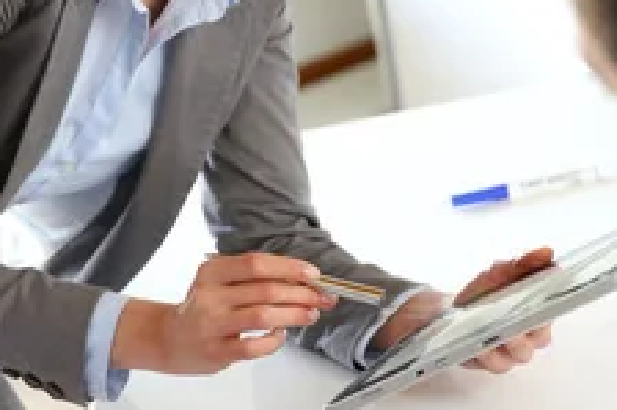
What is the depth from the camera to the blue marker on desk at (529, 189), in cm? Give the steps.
Edge pixels: (449, 203), (606, 175)
Real span across the view ≈ 15.2 cm
Span in pixels = √((606 - 449)² + (203 - 175)²) = 159 px
Focal length ≈ 1760 px
Depth = focal length · real span / span in pixels = 1760 · 15.2 / 159 = 168.3 cm
